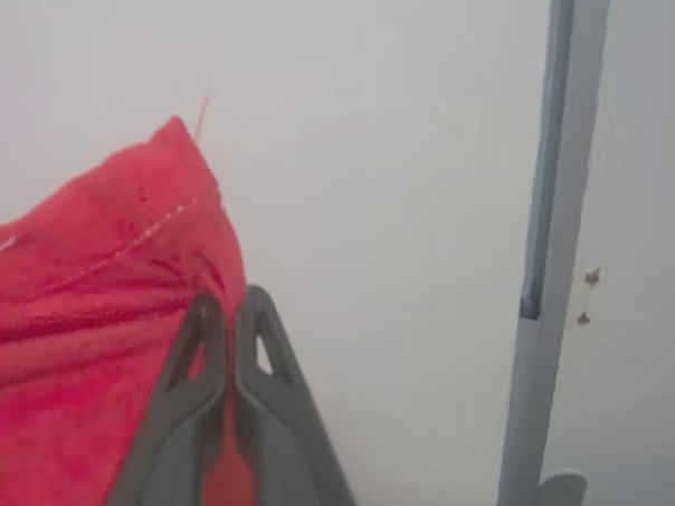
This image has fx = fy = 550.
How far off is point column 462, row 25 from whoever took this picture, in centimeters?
36.2 cm
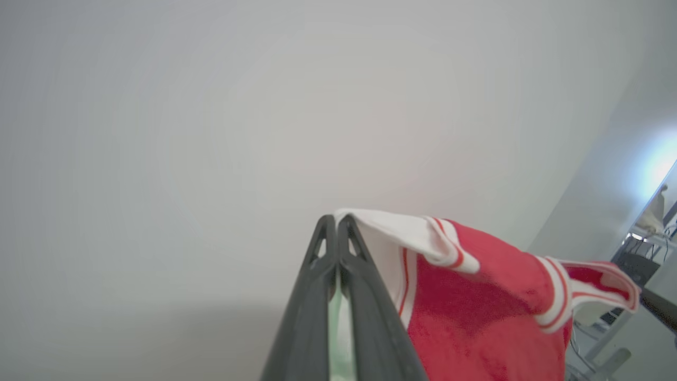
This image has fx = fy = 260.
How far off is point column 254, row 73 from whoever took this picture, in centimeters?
20.6 cm
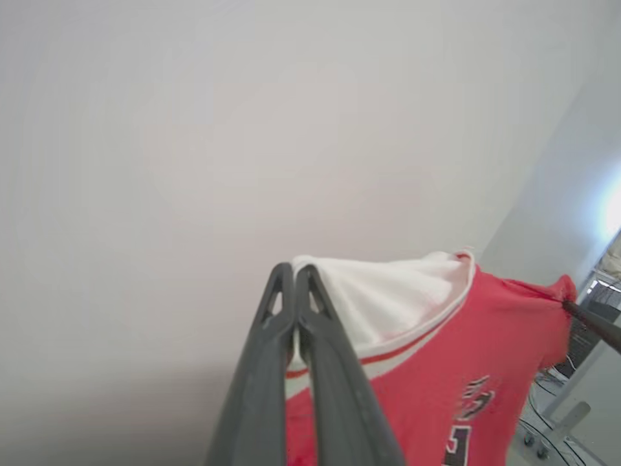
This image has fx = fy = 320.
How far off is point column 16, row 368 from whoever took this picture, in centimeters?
26.7 cm
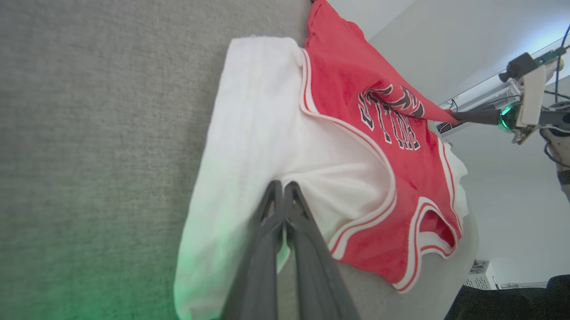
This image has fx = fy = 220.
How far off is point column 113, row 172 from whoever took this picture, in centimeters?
7.8 cm
